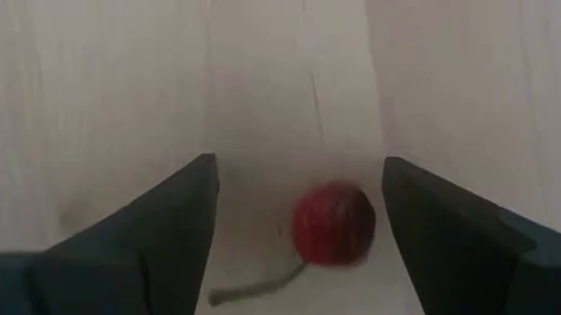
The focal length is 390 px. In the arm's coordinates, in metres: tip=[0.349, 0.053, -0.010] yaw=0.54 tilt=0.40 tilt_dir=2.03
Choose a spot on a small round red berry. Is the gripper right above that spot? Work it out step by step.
Small round red berry: at (333, 223)
Spot straight below the gripper: (305, 178)
Gap right in the picture ≈ 0.006 m
Gap up in the picture ≈ -0.011 m
Picture right, in the arm's axes = (cos(yaw), sin(yaw)) = (cos(0.54), sin(0.54)) = (0.858, 0.514)
Picture up, in the arm's axes = (-sin(yaw), cos(yaw)) = (-0.514, 0.858)
Move = gap right × picture right + gap up × picture up = 0.006 × (0.858, 0.514) + (-0.011) × (-0.514, 0.858) = (0.011, -0.006) m
New position = tip + move = (0.349, 0.053) + (0.011, -0.006) = (0.360, 0.047) m
Length of the move = √(0.011² + (-0.006)²) = 0.013 m
Lined up (within 0.02 m)? 0.013 < 0.02, so yes
